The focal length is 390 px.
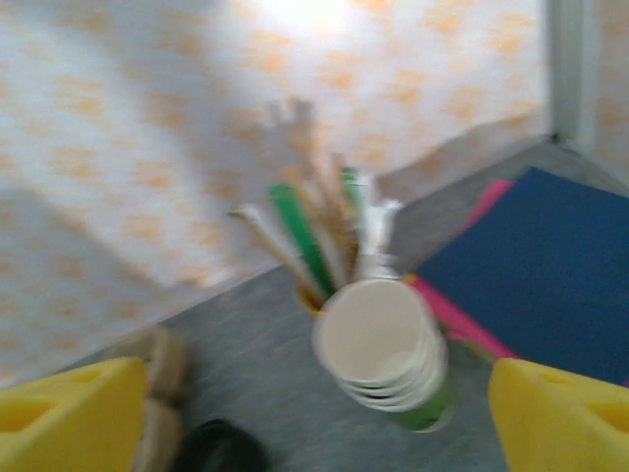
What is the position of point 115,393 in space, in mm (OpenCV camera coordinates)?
(-43, 34, 81)

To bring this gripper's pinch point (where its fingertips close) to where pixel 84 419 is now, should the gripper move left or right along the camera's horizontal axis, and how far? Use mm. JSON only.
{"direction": "left", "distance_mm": 44}

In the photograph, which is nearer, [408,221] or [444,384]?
[444,384]

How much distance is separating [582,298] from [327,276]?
24.3 centimetres

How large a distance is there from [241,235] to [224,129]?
0.591 feet

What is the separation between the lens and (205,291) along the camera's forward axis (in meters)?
0.663

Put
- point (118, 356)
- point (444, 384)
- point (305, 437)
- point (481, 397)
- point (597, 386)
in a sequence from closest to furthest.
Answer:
point (597, 386), point (444, 384), point (481, 397), point (305, 437), point (118, 356)

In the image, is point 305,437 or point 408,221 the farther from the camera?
point 408,221

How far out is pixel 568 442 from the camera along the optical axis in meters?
0.067

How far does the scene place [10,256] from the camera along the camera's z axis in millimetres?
561

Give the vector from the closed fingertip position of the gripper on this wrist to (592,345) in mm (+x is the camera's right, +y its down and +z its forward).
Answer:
(220, 56, 213)

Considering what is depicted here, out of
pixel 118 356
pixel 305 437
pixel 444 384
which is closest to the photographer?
pixel 444 384

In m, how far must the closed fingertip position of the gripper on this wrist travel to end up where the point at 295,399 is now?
0.402

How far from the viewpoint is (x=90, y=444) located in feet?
0.238

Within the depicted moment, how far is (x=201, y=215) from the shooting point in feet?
1.902

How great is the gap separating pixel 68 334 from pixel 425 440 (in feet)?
2.073

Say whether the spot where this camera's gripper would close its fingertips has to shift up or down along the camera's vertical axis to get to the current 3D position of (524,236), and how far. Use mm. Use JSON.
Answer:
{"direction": "up", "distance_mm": 31}

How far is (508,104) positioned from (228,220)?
451mm

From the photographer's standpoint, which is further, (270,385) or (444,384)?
(270,385)

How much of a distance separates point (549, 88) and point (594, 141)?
0.100 metres

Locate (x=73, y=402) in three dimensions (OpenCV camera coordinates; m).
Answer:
(-0.044, 0.031, 0.069)

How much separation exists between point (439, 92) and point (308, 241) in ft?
0.953

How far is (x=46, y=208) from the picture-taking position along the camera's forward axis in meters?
0.524

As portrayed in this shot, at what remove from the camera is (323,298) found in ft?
1.406

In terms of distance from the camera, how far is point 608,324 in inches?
12.28

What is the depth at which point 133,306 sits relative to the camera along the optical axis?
667 mm

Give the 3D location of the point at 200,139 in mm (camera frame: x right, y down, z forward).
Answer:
(-156, -123, 505)
